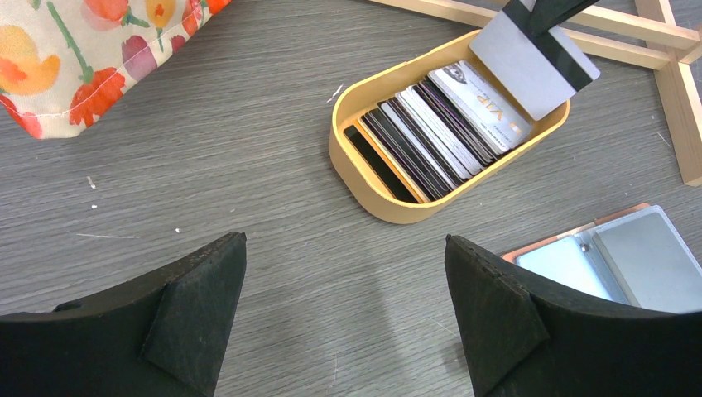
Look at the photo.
Measured from the camera, the point at (271, 139) sits behind the point at (55, 296) by 6.2 cm.
The z-distance from the camera to the point at (276, 307) is 22.4 cm.
The vector from the point at (151, 65) to the point at (286, 326) has a length of 16.8 cm.
The Euclidean distance from the point at (271, 139) to the point at (55, 296) measures 16.6 cm.
In this image, the depth of the point at (151, 65) is roughly 19.2 cm.
From the viewpoint of this photo, the point at (159, 222) is 23.4 cm away.
The distance between the lens and the point at (628, 29) is 32.3 cm.
